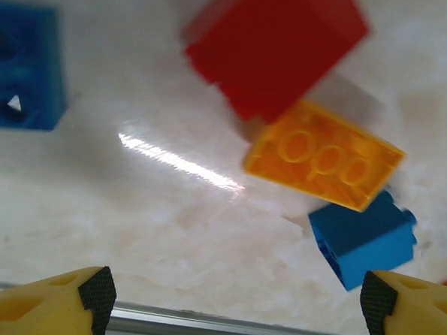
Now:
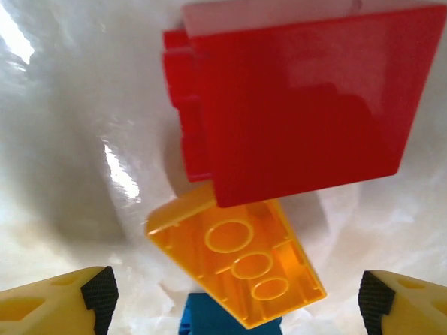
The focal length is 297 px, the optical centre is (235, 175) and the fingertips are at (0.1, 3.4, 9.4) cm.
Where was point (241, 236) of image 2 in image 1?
[306, 143]
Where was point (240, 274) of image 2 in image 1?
[324, 170]
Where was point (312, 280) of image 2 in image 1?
[385, 148]
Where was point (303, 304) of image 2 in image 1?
[390, 170]
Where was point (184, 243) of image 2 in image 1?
[272, 167]
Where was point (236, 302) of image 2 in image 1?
[337, 194]
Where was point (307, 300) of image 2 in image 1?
[392, 165]
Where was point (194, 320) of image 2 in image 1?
[323, 232]
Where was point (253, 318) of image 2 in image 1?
[359, 201]
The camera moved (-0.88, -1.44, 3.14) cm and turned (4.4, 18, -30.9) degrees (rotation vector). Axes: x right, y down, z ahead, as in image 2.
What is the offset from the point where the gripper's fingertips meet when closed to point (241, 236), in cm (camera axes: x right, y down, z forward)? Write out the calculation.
Match in image 1: (306, 143)
Lens distortion: small
With the camera's turn undone = (306, 143) rotated by (-4.4, -18, 30.9) degrees = (216, 181)
Parallax in y = 181 - 236 = -55 px
Pixels from centre = 181 - 175 = 6 px
Depth = (focal length * move down - pixels from centre * move ahead) / parallax = (297 * (-1.44) - 6 * 3.14) / (-55) = (-427.68 - 18.84) / (-55) = -446.52 / (-55) = 8.1 cm
Right of the camera = (x - centre x) * depth / focal length = (241 - 235) * 8.1 / 297 = 0.2 cm
Down from the camera = (y - centre y) * depth / focal length = (236 - 175) * 8.1 / 297 = 1.7 cm
Offset = (right, down, depth) - fingertips = (0.2, 1.7, 8.1) - (0.1, 3.4, 9.4) = (0.1, -1.7, -1.3) cm
Between the fingers? no
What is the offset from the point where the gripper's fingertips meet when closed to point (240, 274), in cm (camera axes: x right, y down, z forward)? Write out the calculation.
Match in image 1: (324, 170)
Lens distortion: small
With the camera's turn undone = (324, 170) rotated by (-4.4, -18, 30.9) degrees = (217, 212)
Parallax in y = 212 - 274 = -62 px
Pixels from centre = 212 - 175 = 37 px
Depth = (focal length * move down - pixels from centre * move ahead) / parallax = (297 * (-1.44) - 37 * 3.14) / (-62) = (-427.68 - 116.18) / (-62) = -543.86 / (-62) = 8.8 cm
Right of the camera = (x - centre x) * depth / focal length = (240 - 235) * 8.8 / 297 = 0.1 cm
Down from the camera = (y - centre y) * depth / focal length = (274 - 175) * 8.8 / 297 = 2.9 cm
Offset = (right, down, depth) - fingertips = (0.1, 2.9, 8.8) - (0.1, 3.4, 9.4) = (0.0, -0.5, -0.6) cm
Between the fingers? yes
